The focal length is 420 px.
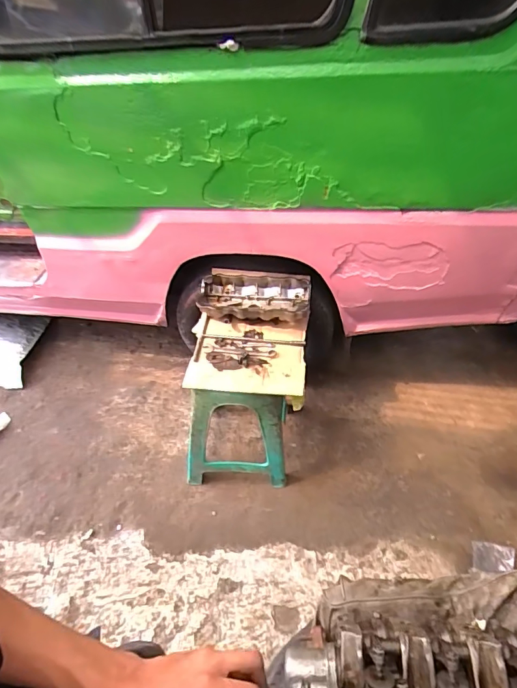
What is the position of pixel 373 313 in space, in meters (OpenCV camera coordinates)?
(0.355, -0.096, 1.307)

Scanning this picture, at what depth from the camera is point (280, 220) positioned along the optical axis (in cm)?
109.8

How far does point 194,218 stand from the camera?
1.129 m

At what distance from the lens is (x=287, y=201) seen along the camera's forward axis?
106.3cm

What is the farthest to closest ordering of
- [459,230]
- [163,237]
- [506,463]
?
1. [506,463]
2. [163,237]
3. [459,230]

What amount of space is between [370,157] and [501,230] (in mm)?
378

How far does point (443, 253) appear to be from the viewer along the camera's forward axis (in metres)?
1.111

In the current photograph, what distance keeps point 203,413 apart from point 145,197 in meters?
0.599

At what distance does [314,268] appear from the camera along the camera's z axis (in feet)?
3.936

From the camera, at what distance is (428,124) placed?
905 mm

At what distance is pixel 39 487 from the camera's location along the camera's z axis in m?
1.371

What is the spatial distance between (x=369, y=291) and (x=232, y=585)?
3.074ft

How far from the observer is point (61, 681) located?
0.370m

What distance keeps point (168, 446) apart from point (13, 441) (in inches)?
21.76

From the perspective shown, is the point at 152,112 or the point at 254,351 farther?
the point at 254,351

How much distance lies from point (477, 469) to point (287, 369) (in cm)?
79.6

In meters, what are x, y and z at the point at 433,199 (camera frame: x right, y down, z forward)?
(0.422, -0.347, 1.016)

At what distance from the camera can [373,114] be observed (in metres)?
0.900

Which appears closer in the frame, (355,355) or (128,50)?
(128,50)

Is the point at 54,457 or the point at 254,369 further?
the point at 54,457

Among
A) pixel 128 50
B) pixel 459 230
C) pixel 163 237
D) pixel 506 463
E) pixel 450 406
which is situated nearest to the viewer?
pixel 128 50

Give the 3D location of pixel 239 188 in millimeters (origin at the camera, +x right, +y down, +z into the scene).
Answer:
(-48, -388, 1053)

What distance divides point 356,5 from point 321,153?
276 millimetres
